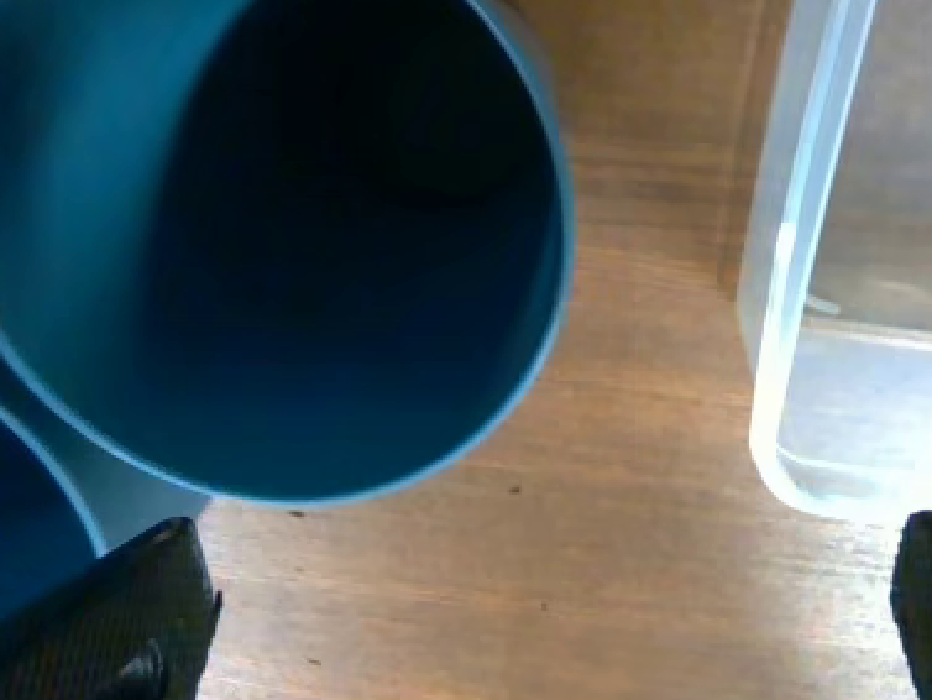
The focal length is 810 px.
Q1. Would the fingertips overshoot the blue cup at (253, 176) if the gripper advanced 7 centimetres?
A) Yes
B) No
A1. B)

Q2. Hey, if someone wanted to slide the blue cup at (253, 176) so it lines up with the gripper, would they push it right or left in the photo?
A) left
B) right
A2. B)

